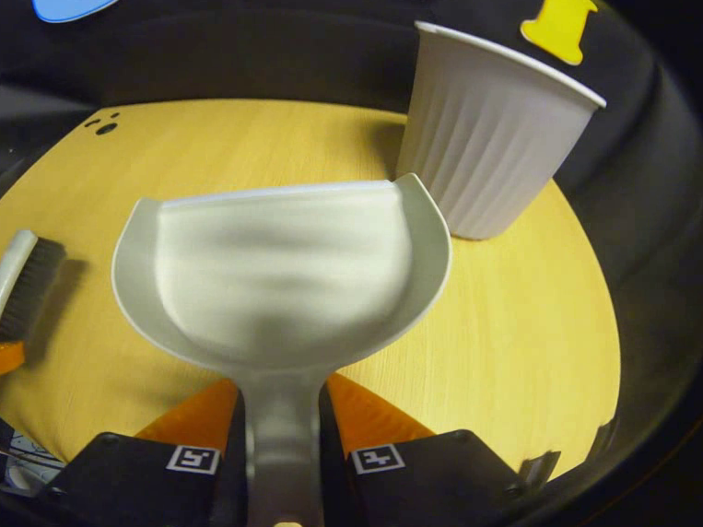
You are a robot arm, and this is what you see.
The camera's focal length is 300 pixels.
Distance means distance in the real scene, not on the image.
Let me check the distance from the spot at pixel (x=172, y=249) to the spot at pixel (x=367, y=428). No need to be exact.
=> It's about 0.16 m.
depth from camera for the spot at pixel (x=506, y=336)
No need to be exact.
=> The depth is 0.27 m.
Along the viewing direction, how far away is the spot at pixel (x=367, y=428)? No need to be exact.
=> Estimated at 0.09 m.
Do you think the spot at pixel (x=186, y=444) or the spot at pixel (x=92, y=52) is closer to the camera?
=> The spot at pixel (x=186, y=444), by the look of it.
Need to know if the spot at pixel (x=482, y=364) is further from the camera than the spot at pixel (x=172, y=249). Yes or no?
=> Yes
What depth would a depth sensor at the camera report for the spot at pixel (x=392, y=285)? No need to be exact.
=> About 0.17 m from the camera.
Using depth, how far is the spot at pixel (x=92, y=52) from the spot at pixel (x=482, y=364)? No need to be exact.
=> Roughly 0.88 m in a straight line.
